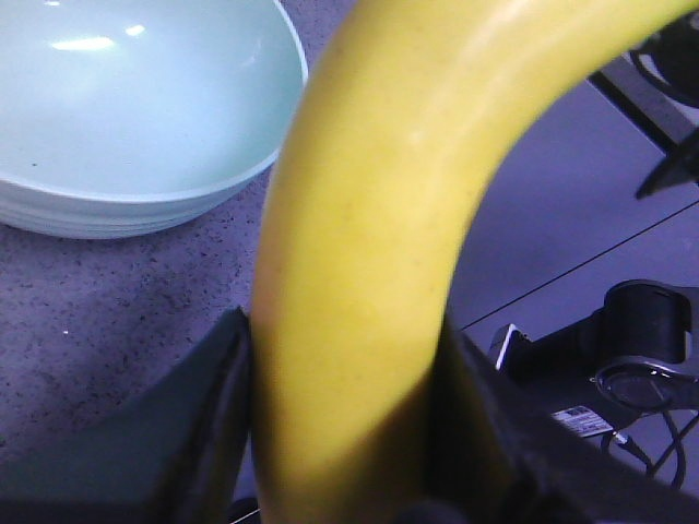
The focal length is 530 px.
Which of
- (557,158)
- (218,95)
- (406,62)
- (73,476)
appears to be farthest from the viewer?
(557,158)

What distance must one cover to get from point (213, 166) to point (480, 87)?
234mm

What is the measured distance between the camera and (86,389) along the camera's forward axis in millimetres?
247

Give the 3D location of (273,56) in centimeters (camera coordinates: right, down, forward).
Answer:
(-4.2, -10.0, 29.5)

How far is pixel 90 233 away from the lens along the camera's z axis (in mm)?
230

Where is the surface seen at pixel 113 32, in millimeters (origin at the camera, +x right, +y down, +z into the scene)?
(-143, -124, 325)

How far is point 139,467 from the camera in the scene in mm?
65

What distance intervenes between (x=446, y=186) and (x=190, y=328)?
0.734 feet

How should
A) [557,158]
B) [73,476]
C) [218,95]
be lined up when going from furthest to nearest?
[557,158] → [218,95] → [73,476]

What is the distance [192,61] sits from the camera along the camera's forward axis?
12.83 inches

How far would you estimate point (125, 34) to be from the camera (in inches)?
12.85

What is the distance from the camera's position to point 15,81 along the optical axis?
29.2cm

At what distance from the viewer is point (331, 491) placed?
0.337 ft

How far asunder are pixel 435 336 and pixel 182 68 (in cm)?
28.1

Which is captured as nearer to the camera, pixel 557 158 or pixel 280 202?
pixel 280 202

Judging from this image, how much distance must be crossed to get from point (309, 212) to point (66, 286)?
0.218 m

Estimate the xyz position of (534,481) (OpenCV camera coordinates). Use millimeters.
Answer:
(23, 31, 68)

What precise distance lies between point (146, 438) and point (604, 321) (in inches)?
16.96

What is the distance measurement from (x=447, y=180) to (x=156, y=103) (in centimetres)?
27.6

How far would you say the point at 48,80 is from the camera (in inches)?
11.93

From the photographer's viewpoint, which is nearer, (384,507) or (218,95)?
(384,507)

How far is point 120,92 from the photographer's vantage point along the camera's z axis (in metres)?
0.320

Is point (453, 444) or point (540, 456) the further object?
point (453, 444)
